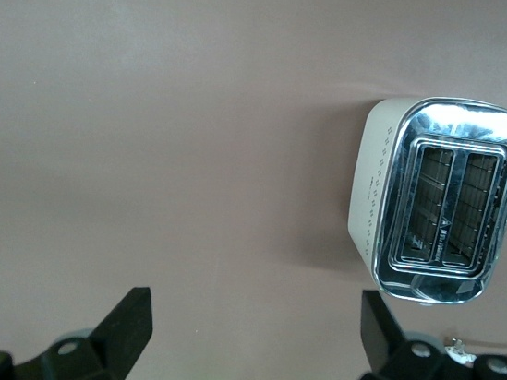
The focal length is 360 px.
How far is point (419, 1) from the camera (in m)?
0.541
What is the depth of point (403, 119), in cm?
39.9
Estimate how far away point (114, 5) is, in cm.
53.4
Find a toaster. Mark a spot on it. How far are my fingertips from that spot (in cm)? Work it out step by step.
Where the fingertips would meet: pixel (259, 297), depth ≈ 16.4 cm
Toaster: pixel (438, 170), depth ≈ 42.9 cm
Ahead = object depth − fingertip depth = 42.9 − 16.4 = 26.5 cm
Right of the fingertips ≈ 19.8 cm
Down from the fingertips ≈ -5.7 cm
Straight-line distance = √(ahead² + right² + down²) = √(26.5² + 19.8² + (-5.7)²) = 33.6 cm
